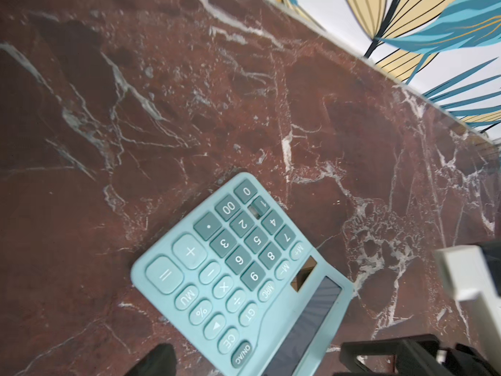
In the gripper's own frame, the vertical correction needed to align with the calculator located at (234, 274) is 4.1 centimeters down.
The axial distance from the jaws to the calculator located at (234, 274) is 9.2 centimeters.
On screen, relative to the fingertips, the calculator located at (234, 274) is higher.
